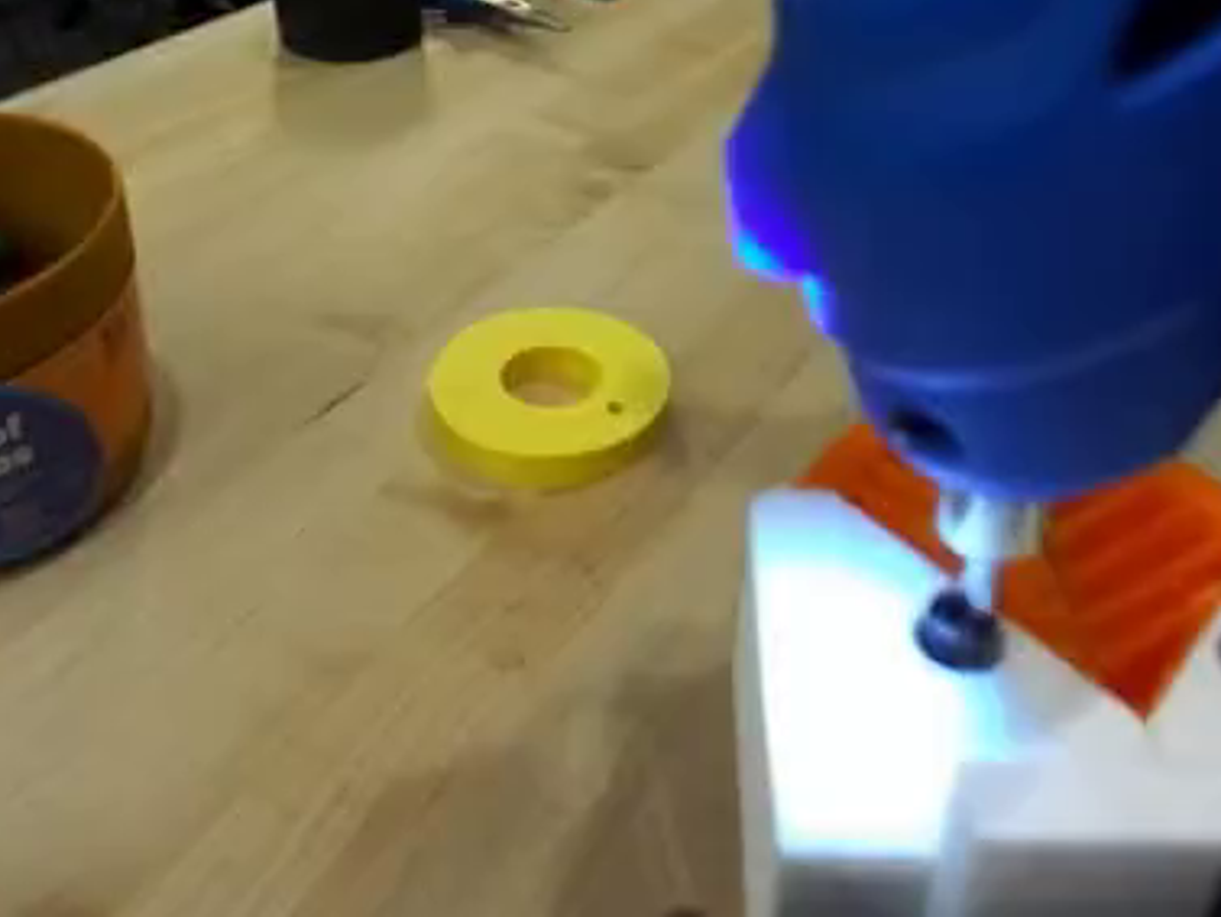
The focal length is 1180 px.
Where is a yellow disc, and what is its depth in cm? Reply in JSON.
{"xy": [552, 377], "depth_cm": 45.0}
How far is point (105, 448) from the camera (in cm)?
36.8
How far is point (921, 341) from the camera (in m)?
0.114
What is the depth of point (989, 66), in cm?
9.6
